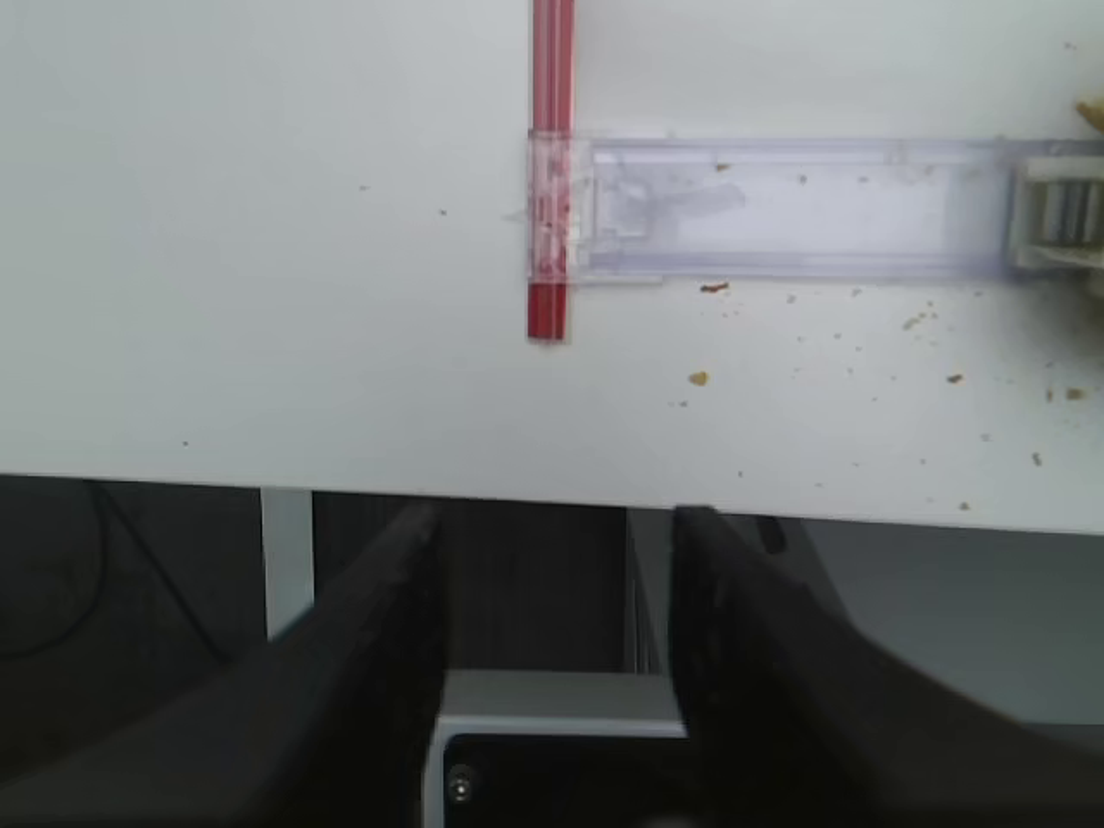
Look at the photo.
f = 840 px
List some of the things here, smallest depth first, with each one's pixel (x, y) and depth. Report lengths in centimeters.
1. red pencil: [540, 38]; 21.6 cm
2. clear plastic case: [604, 209]; 22.3 cm

